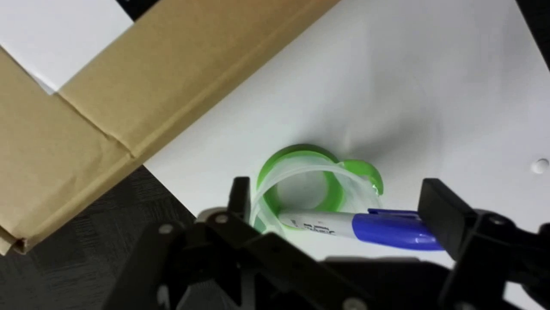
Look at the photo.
Checking the marker @ [361, 227] against the table @ [477, 142], the farther from the camera turns out to be the table.
The camera sees the spot at [419, 153] at a depth of 26.2 cm.
The spot at [302, 141] appears at a camera distance of 25.5 cm.
